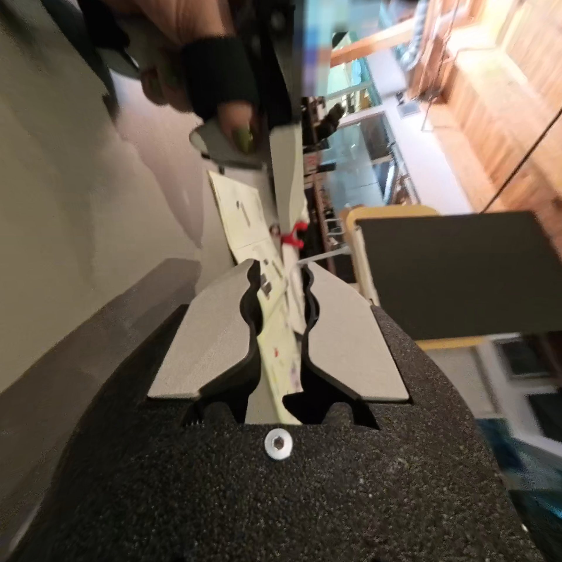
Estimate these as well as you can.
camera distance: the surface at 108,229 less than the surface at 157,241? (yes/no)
Yes
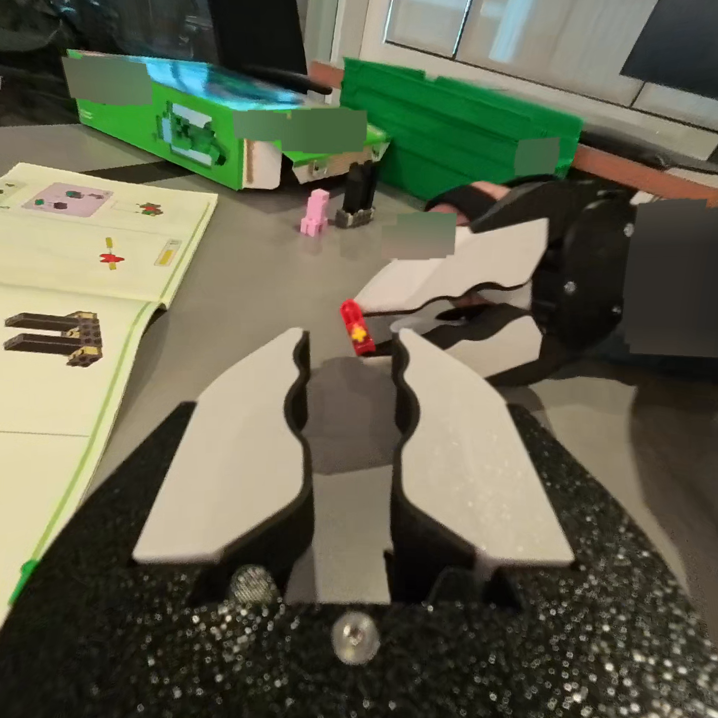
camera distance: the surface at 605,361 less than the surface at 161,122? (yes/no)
Yes
